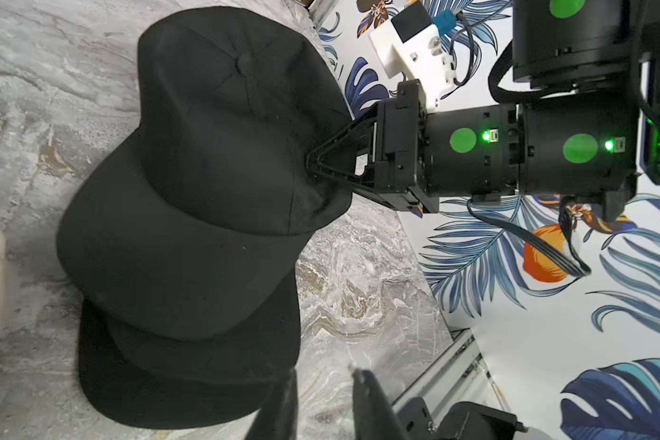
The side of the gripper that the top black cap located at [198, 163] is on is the left.
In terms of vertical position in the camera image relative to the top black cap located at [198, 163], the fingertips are further down.
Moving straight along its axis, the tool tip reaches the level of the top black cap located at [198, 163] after 14.5 cm.
